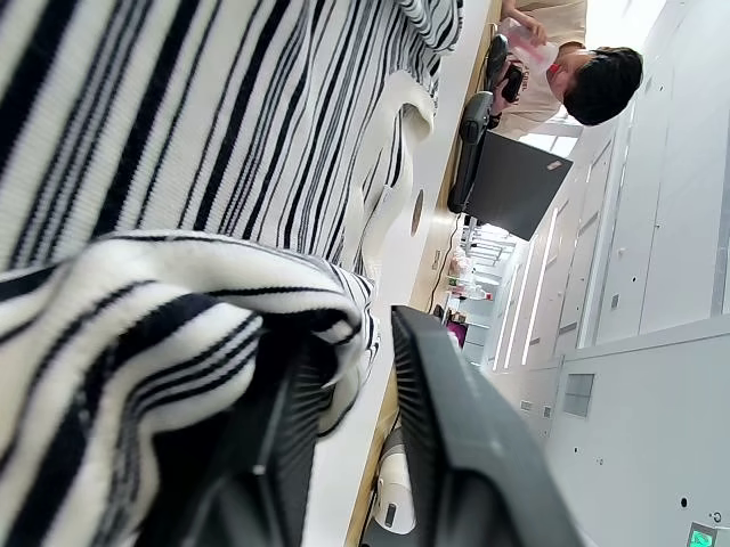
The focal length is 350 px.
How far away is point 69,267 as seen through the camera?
6.3 centimetres

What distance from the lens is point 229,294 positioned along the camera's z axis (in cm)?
6.8

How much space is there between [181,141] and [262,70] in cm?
3.5

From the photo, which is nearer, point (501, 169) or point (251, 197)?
point (251, 197)

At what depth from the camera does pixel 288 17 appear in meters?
0.101

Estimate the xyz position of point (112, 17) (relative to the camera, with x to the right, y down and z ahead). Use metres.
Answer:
(-0.047, -0.052, 0.064)

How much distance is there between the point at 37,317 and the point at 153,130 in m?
0.044

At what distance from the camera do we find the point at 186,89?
8.0cm

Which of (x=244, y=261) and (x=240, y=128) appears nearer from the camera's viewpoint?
(x=244, y=261)

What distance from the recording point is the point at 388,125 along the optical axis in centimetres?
17.9

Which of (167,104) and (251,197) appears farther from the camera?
(251,197)

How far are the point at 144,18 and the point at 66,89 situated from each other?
0.073ft

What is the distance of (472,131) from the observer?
0.569m

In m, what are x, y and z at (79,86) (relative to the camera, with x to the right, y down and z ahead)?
(-0.051, -0.038, 0.062)

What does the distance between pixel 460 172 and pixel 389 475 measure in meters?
0.528

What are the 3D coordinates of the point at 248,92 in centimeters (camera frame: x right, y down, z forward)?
(-3.2, -5.6, 9.6)

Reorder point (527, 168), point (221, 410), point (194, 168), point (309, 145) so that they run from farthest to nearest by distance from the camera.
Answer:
1. point (527, 168)
2. point (309, 145)
3. point (194, 168)
4. point (221, 410)

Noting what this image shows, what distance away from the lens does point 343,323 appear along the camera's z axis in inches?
3.06

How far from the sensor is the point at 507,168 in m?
0.873

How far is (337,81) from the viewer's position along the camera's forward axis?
5.18 inches

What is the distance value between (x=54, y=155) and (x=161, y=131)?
0.89 inches

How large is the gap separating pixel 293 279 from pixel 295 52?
0.265ft

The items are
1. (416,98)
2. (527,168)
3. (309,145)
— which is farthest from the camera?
(527,168)
